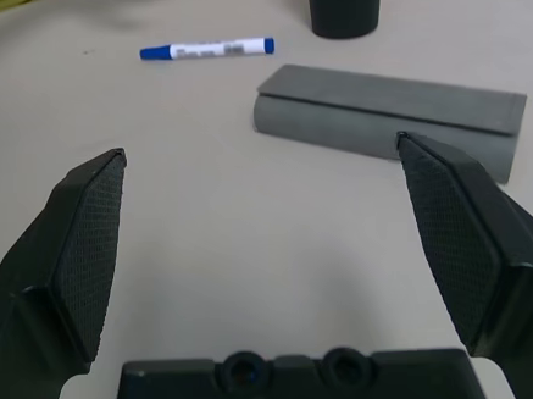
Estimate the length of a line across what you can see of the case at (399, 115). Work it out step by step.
Physical span ≈ 15.2 cm
Edge pixels: (260, 86), (517, 140)
Span in the image = √((517 − 260)² + (140 − 86)²) = 263 px
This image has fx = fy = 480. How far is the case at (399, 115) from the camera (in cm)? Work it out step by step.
Depth = focal length × physical span ÷ span in the image = 480 × 15.2 ÷ 263 = 27.7 cm
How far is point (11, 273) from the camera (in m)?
0.08
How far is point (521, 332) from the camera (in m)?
0.08
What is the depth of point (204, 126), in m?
0.34
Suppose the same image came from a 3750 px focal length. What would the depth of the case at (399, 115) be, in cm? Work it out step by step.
Depth = focal length × physical span ÷ span in the image = 3750 × 15.2 ÷ 263 = 216.7 cm
